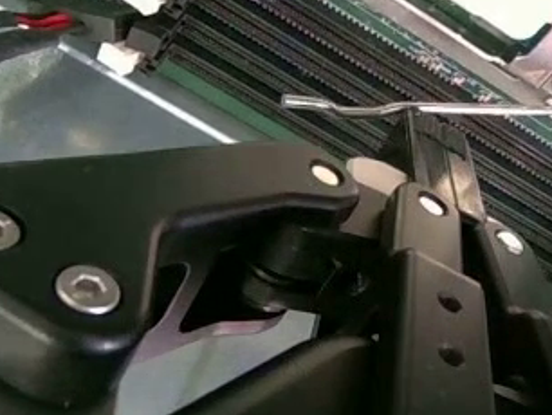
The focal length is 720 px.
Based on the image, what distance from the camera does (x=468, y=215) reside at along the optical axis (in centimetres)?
12.8

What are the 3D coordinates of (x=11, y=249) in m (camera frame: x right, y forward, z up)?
(-0.027, 0.077, -0.004)

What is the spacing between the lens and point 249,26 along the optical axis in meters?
0.178

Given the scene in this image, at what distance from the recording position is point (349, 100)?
0.187 m

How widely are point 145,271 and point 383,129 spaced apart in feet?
0.394

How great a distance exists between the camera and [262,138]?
205mm

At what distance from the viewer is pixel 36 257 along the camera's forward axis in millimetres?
77

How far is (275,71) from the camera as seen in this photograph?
186 mm

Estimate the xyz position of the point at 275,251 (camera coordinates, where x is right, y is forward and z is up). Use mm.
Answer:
(0, 111, -7)

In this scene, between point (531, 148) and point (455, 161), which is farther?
point (531, 148)

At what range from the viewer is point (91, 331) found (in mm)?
72

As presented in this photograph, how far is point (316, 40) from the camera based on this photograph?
177 millimetres

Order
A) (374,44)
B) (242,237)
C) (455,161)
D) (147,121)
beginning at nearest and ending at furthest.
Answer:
(242,237), (455,161), (374,44), (147,121)

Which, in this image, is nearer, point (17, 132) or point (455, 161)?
point (455, 161)

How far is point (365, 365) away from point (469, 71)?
0.107 meters

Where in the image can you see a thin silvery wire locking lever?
(349, 107)

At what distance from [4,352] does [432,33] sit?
0.410ft

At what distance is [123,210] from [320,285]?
0.125 ft
